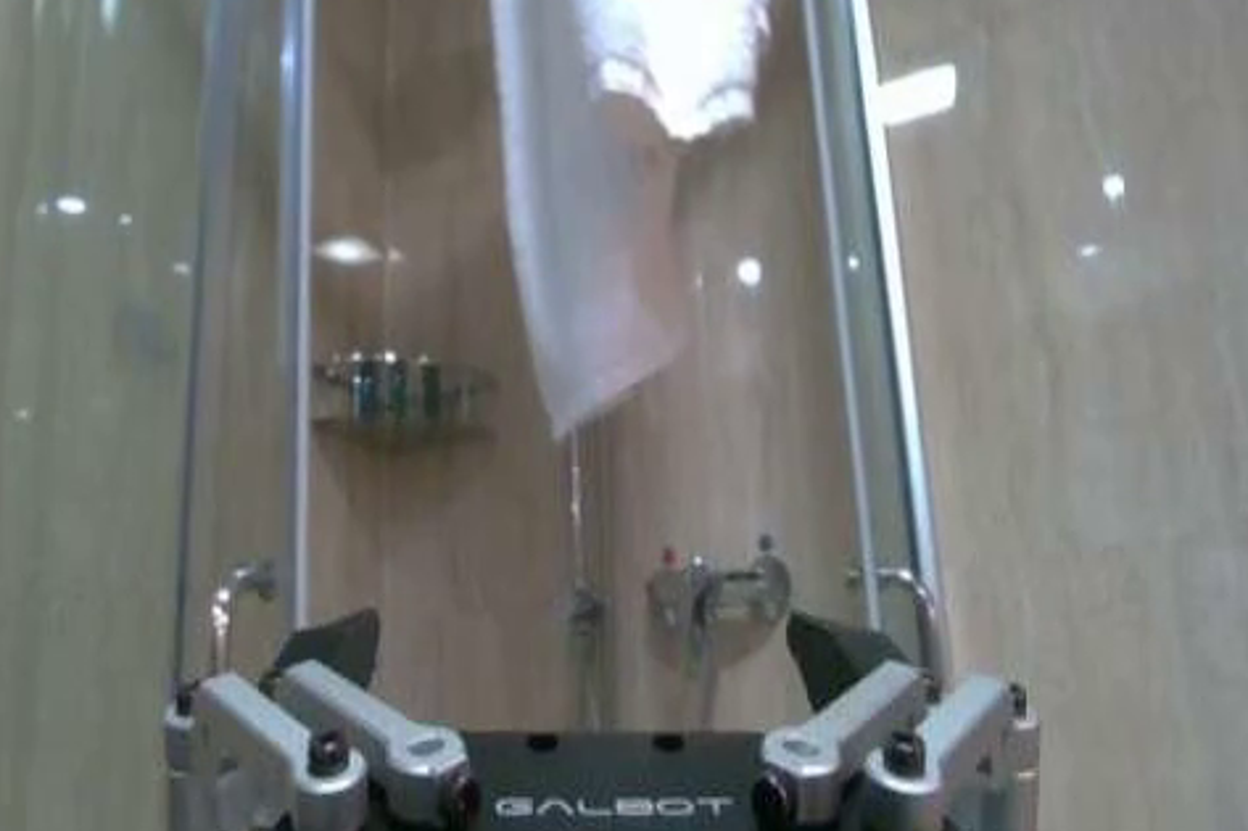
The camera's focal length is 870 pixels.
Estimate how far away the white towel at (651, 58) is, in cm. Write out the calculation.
Actual span ≈ 17.7 cm
Opposite edges: (497, 72), (757, 49)
Span in pixels = sqrt((757 - 497)^2 + (72 - 49)^2) = 261 px
Distance from the camera = focal length * actual span / span in pixels = 870 * 17.7 / 261 = 59.0 cm
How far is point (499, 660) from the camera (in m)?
1.338
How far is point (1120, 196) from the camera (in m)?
1.107
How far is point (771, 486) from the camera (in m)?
1.218
